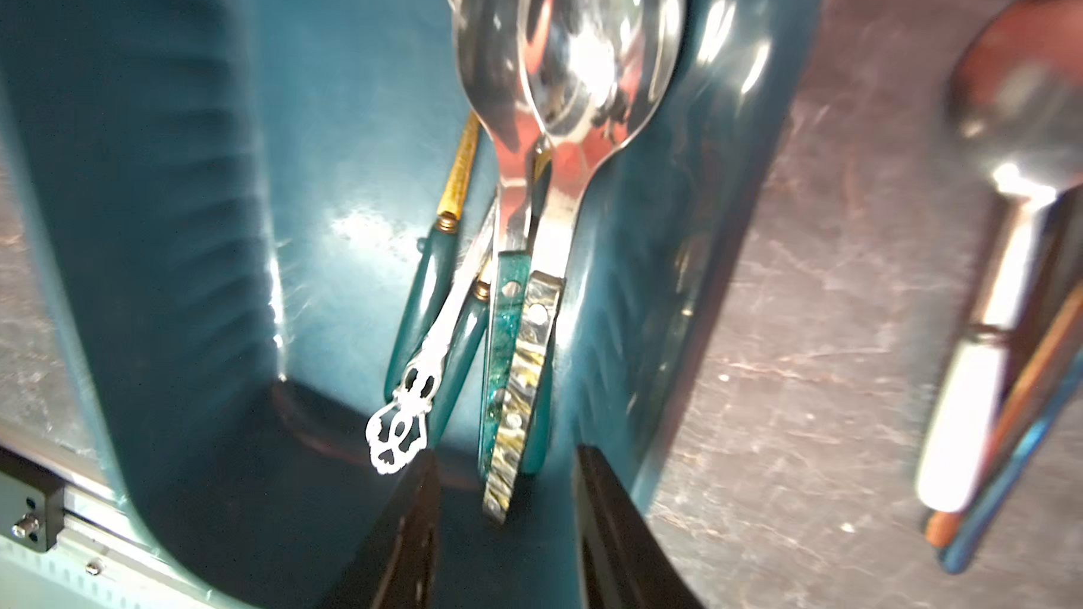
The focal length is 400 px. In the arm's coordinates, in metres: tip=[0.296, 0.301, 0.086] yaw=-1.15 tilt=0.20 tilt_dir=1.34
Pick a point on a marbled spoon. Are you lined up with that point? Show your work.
Marbled spoon: at (525, 377)
Going straight down, the gripper lands at: (529, 349)
Error right in the picture ~ -0.002 m
Error up in the picture ~ -0.011 m
Picture right, in the arm's axes = (cos(yaw), sin(yaw)) = (cos(-1.15), sin(-1.15)) = (0.408, -0.913)
Picture up, in the arm's axes = (-sin(yaw), cos(yaw)) = (0.913, 0.408)
Move = error right * picture right + error up * picture up = -0.002 * (0.408, -0.913) + (-0.011) * (0.913, 0.408) = (-0.011, -0.003) m
Target = tip + move = (0.296, 0.301) + (-0.011, -0.003) = (0.285, 0.298) m
Length of the move = sqrt((-0.011)**2 + (-0.003)**2) = 0.011 m
Lined up (within 0.02 m)? 0.011 < 0.02, so yes
